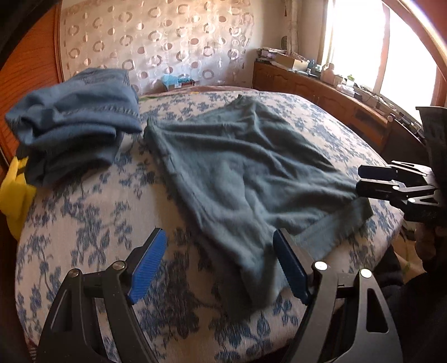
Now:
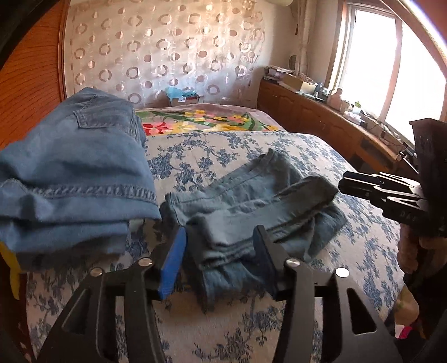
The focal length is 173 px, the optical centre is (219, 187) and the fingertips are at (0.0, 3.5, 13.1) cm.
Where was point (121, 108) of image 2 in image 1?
[117, 72]
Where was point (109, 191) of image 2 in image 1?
[105, 108]
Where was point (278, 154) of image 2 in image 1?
[247, 97]
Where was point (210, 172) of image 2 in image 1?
[190, 115]
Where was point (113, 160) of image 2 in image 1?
[111, 92]
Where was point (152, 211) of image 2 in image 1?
[136, 123]
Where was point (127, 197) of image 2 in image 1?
[117, 112]
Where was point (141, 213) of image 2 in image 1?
[127, 124]
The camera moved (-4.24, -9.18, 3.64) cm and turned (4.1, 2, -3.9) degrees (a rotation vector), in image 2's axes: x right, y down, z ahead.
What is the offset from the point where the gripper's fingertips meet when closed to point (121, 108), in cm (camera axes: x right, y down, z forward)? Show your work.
Same point in image 1: (117, 72)
Lens distortion: too large to triangulate
Depth: about 17.8 cm
Right of the camera: about -12.5 cm
Down from the camera: about -10.1 cm
Offset = (right, down, depth) - fingertips = (-12.5, -10.1, 17.8) - (0.0, 3.5, 13.1) = (-12.5, -13.6, 4.7) cm
Between the fingers? no
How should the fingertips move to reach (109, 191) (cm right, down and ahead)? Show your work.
Same point in image 1: (105, 108)
Lens distortion: too large to triangulate
Depth: about 11.7 cm
Right of the camera: about -8.8 cm
Down from the camera: about 0.3 cm
Offset = (right, down, depth) - fingertips = (-8.8, 0.3, 11.7) - (0.0, 3.5, 13.1) = (-8.8, -3.2, -1.4) cm
Between the fingers? no
